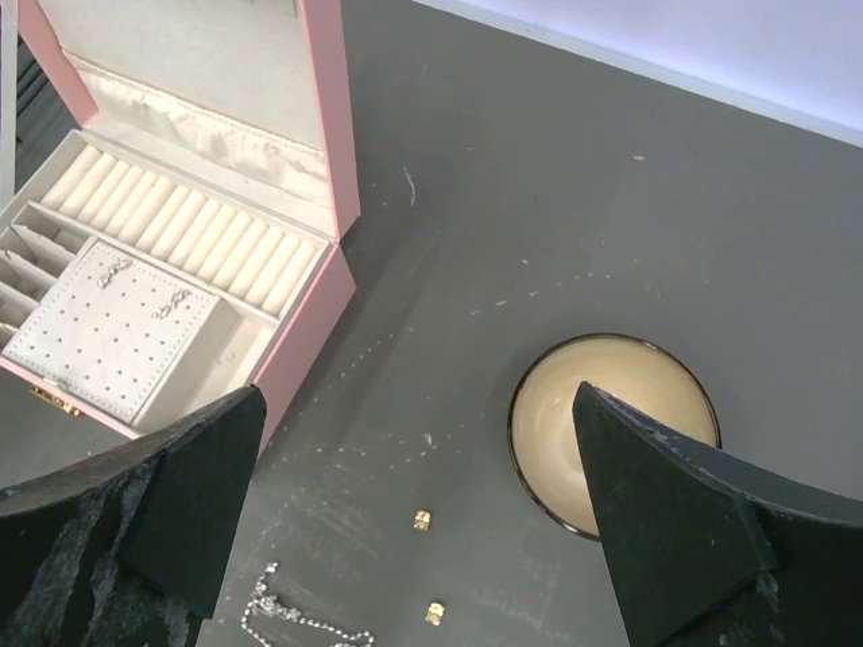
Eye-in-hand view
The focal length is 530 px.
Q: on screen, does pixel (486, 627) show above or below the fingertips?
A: Below.
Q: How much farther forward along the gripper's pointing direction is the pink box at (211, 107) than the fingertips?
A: 0.245 m.
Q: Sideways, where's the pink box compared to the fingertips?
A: 0.137 m to the left.
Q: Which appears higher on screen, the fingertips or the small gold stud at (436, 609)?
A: The fingertips.
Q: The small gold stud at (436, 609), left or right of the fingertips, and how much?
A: 0.007 m to the right.
